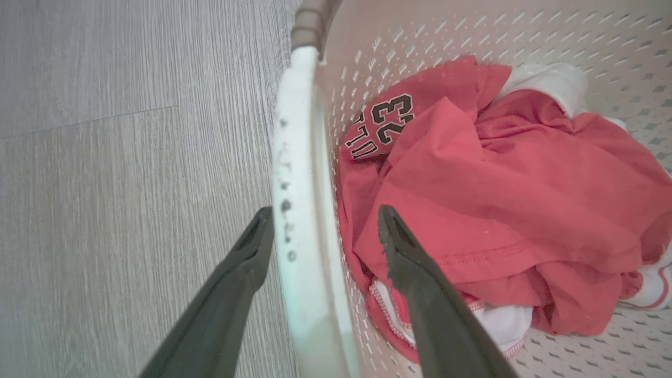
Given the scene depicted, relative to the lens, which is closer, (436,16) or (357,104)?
(436,16)

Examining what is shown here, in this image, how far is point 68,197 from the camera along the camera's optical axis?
222 millimetres

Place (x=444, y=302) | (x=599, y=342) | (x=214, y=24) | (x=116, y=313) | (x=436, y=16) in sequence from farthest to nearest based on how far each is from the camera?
(x=214, y=24) > (x=116, y=313) > (x=599, y=342) > (x=436, y=16) > (x=444, y=302)

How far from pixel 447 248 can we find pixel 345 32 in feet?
0.446

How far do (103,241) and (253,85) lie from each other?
192mm

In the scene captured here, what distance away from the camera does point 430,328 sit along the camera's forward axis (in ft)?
0.205

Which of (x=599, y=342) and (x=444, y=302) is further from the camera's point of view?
(x=599, y=342)

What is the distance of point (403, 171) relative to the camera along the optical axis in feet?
0.528

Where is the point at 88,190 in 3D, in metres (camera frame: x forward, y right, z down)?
(0.223, -0.221, 0.011)

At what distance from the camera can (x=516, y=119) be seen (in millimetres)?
195

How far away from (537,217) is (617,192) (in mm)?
90

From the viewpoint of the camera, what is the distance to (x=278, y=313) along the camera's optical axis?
21.2 centimetres

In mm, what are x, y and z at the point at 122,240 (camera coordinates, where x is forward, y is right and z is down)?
(216, -183, 54)

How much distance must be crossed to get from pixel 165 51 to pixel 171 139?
92 mm

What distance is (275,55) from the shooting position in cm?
25.2

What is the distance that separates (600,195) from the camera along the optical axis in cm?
17.3

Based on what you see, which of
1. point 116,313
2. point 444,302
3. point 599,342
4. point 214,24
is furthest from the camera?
point 214,24

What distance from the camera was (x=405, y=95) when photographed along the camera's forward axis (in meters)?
0.181

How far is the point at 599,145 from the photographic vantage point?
190 mm

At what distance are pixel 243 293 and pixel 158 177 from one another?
0.676ft

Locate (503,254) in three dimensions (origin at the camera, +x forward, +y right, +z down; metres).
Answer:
(0.156, 0.105, 0.047)

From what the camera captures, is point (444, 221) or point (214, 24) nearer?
point (444, 221)

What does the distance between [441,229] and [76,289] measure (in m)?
0.299
